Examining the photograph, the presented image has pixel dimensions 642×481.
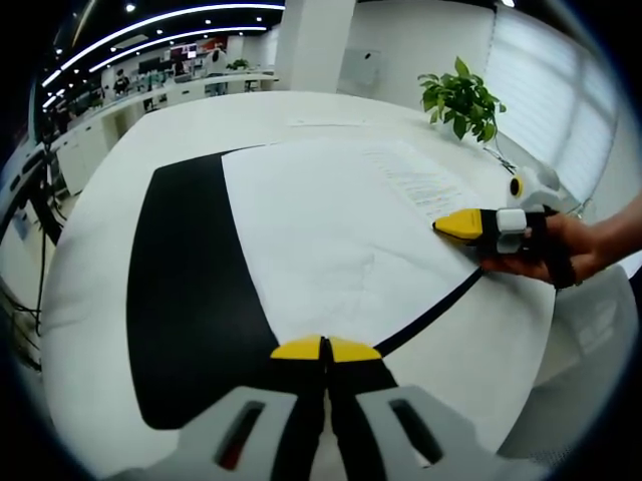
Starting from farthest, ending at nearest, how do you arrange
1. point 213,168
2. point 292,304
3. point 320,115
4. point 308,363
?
point 320,115, point 213,168, point 292,304, point 308,363

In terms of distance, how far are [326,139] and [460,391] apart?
15.28 inches

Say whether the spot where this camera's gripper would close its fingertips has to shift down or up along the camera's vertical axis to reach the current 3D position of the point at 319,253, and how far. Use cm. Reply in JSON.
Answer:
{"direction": "up", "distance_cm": 4.9}

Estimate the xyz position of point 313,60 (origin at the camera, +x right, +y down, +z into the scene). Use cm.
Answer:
(-12.6, -231.1, 197.7)

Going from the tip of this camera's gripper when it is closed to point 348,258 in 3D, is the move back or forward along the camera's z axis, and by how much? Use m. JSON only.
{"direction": "forward", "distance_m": 0.052}

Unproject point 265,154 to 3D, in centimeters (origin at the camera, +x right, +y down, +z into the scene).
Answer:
(-8.3, -12.4, 27.9)

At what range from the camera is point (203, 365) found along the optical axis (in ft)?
0.318

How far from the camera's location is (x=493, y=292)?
170 millimetres

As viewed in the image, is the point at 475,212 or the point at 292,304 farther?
the point at 475,212

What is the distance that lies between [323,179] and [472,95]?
85.9cm

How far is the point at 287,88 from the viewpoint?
2.192 meters

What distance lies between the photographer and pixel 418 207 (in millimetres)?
233

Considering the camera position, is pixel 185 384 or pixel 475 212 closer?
pixel 185 384

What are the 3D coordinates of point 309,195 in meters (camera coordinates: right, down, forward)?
(-0.015, -0.047, 0.219)

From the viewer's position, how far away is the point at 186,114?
1.505 ft

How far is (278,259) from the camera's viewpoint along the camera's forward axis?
0.159 m

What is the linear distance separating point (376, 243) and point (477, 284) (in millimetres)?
123

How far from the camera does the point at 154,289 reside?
0.122 metres

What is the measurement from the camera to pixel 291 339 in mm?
118

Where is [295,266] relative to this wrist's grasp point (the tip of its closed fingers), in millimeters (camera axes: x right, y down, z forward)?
(-24, -40, 41)

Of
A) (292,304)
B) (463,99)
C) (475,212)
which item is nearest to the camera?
(292,304)

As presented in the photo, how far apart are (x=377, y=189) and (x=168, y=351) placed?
0.262m

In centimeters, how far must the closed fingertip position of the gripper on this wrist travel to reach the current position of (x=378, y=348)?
3.6

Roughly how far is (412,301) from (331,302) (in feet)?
0.206

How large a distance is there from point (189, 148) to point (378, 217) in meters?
0.326

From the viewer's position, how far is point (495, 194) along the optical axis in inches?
14.72
